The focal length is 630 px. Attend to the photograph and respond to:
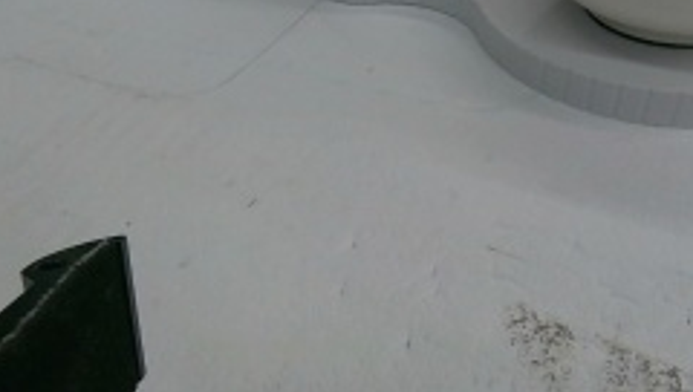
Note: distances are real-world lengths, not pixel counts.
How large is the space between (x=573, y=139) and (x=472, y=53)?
0.229 ft

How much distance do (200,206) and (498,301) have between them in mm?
110

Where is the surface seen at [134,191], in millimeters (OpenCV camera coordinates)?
(-79, -1, 236)

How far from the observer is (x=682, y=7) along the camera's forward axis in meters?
0.210

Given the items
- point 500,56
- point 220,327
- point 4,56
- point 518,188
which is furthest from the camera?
point 4,56

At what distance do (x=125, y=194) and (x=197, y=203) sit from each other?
30 mm

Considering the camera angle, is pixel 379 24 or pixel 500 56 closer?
pixel 500 56

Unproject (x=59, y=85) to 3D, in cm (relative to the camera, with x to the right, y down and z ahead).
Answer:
(-13.3, -5.1, 29.8)

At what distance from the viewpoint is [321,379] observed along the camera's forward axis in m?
0.169

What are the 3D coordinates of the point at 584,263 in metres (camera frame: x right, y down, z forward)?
(0.072, 0.021, 0.187)

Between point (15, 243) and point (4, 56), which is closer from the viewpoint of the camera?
point (15, 243)

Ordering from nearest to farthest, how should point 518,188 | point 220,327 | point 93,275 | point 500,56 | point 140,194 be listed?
point 93,275 < point 220,327 < point 518,188 < point 140,194 < point 500,56

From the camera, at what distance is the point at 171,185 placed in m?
0.236

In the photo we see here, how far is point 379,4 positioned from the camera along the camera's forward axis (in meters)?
0.316

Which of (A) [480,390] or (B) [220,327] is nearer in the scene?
(A) [480,390]

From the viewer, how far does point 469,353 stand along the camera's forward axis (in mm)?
169

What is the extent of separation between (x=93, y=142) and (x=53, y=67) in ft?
0.240

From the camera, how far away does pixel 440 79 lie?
0.868 ft

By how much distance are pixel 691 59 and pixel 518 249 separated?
10.7cm

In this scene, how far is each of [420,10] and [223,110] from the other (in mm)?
110

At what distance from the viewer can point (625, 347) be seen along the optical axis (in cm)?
16.4

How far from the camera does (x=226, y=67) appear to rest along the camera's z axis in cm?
29.1

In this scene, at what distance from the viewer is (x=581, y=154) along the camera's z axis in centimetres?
22.2
